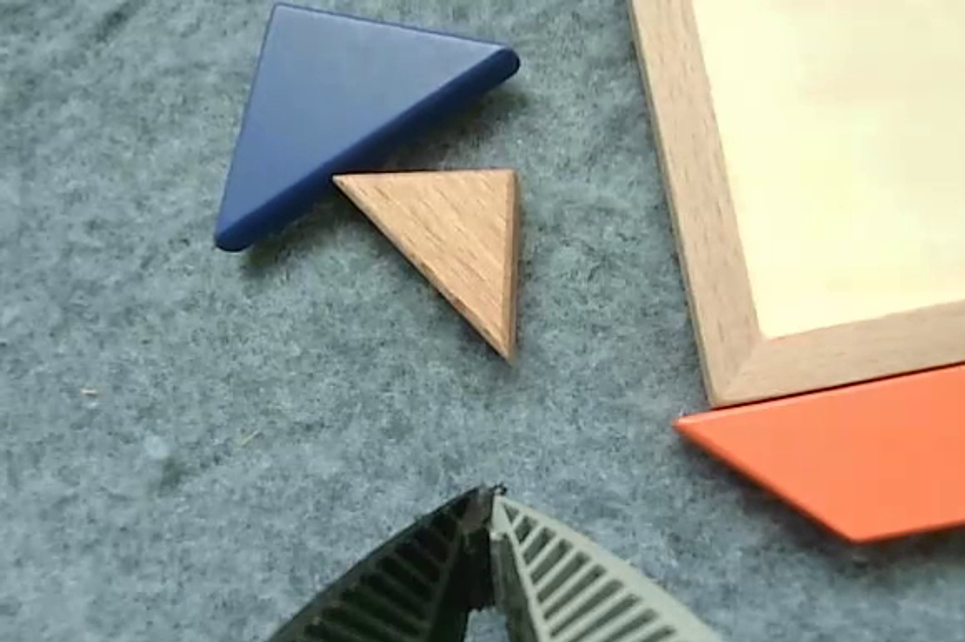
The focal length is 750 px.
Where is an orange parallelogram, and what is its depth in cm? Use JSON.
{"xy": [882, 458], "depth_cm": 11.9}
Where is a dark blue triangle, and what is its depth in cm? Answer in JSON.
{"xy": [341, 100], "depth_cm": 13.7}
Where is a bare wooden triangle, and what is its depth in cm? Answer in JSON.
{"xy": [450, 241], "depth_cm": 13.2}
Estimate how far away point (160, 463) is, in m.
0.15
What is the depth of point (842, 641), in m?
0.13
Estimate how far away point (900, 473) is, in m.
0.12
